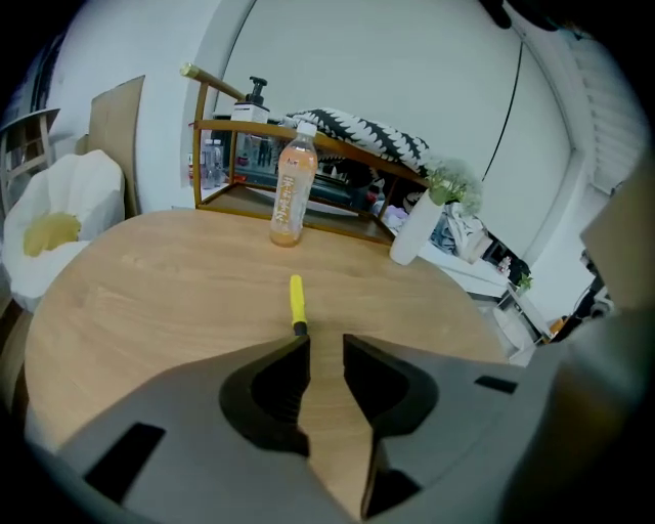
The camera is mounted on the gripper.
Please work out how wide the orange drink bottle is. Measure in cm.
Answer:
roughly 5.6 cm
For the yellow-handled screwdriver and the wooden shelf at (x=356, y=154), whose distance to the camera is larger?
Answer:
the wooden shelf
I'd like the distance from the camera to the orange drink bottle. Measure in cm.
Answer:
roughly 24.1 cm
